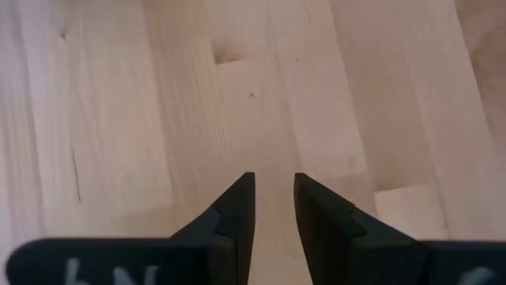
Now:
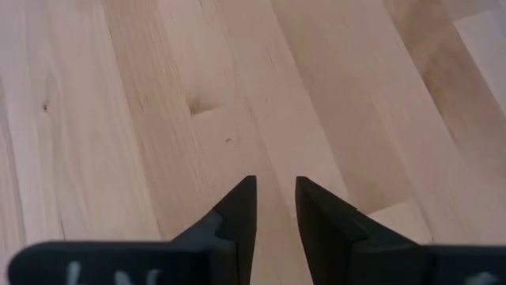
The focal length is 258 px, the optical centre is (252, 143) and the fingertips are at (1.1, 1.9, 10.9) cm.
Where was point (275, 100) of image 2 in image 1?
[306, 59]
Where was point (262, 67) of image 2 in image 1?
[296, 21]
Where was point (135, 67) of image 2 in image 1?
[162, 6]
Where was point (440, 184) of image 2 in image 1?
[465, 170]
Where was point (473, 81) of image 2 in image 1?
out of view
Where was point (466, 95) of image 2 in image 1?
out of view
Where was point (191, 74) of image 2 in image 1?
[221, 20]
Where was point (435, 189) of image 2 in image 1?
[458, 175]
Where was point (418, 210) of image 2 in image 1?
[435, 194]
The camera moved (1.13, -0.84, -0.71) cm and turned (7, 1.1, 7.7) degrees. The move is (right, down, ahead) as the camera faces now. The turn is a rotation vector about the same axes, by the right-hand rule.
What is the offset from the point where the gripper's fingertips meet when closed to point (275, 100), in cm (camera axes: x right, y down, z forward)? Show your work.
In image 1: (306, 59)
Lens distortion: small
Without the rotation = (306, 59) rotated by (-7, -1.1, -7.7) degrees = (290, 87)
Disparity in x = 290 − 275 = 15 px
Pixels from centre = 290 − 252 = 38 px
Depth = (focal length × move right − pixels from centre × move ahead) / disparity = (258 × 1.13 − 38 × (-0.71)) / 15 = (291.54 − (-26.98)) / 15 = 318.52 / 15 = 21.2 cm
Right of the camera = (x − centre x) × depth / focal length = (275 − 252) × 21.2 / 258 = 1.9 cm
Down from the camera = (y − centre y) × depth / focal length = (100 − 143) × 21.2 / 258 = -3.5 cm
From the fingertips = (right, down, depth) − fingertips = (1.9, -3.5, 21.2) − (1.1, 1.9, 10.9) = (0.8, -5.4, 10.3) cm
Between the fingers? no
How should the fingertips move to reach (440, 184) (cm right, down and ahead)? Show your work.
In image 1: (465, 170)
Lens distortion: small
Without the rotation = (465, 170) rotated by (-7, -1.1, -7.7) degrees = (463, 173)
Disparity in x = 463 − 440 = 23 px
Pixels from centre = 463 − 252 = 211 px
Depth = (focal length × move right − pixels from centre × move ahead) / disparity = (258 × 1.13 − 211 × (-0.71)) / 23 = (291.54 − (-149.81)) / 23 = 441.35 / 23 = 19.2 cm
Right of the camera ≈ 14.2 cm
Down from the camera ≈ 3.1 cm
From the fingertips = (right, down, depth) − fingertips = (14.2, 3.1, 19.2) − (1.1, 1.9, 10.9) = (13.1, 1.2, 8.3) cm
Between the fingers? no
